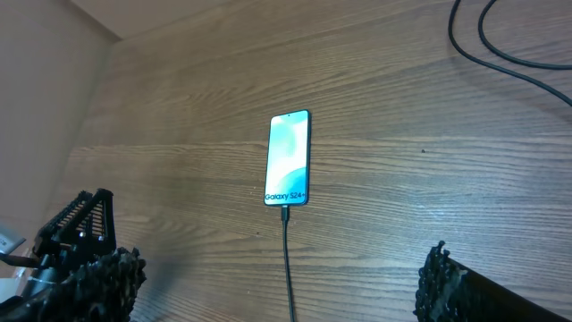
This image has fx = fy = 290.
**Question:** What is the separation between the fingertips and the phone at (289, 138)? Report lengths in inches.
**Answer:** The distance separating the phone at (289, 138) from the fingertips is 15.6 in.

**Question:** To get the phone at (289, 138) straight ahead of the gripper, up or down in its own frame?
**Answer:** In the end effector's frame, pointing straight at the phone at (289, 138) requires the gripper to move down.

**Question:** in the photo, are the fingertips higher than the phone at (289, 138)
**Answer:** No.

